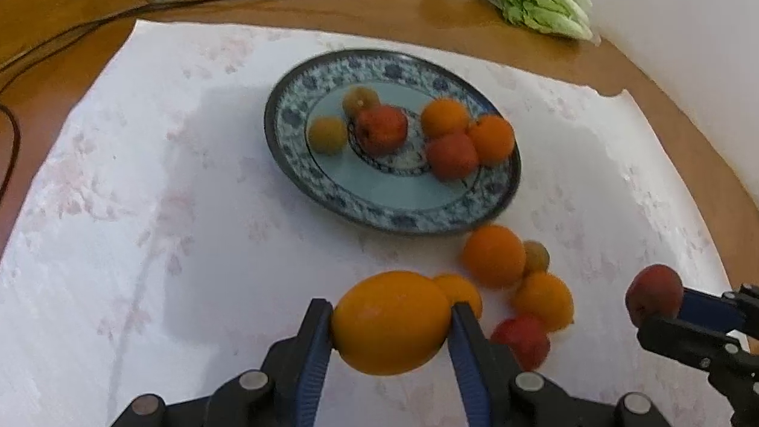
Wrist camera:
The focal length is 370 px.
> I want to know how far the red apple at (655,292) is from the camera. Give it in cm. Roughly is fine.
About 14 cm from the camera.
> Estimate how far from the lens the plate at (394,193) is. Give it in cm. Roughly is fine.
Somewhere near 22 cm.
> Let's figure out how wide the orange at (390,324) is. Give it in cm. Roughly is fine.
About 4 cm.
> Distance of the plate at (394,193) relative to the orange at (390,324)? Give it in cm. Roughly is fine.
~13 cm
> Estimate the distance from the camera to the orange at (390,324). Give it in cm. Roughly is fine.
Depth: 10 cm.
